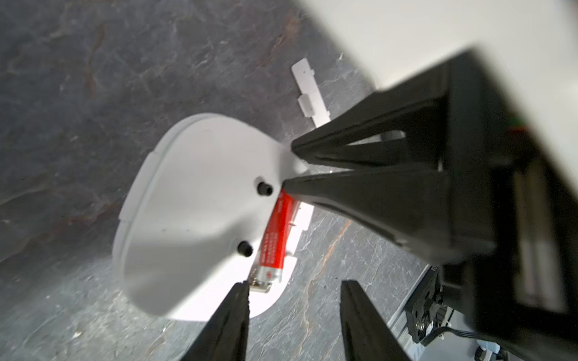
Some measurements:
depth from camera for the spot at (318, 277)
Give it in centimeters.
20.9 centimeters
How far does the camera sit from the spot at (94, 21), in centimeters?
9.9 centimeters
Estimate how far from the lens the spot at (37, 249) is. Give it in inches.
3.9 inches
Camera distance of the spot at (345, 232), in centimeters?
22.6 centimeters
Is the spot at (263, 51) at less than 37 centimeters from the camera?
yes
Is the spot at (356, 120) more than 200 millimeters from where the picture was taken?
no
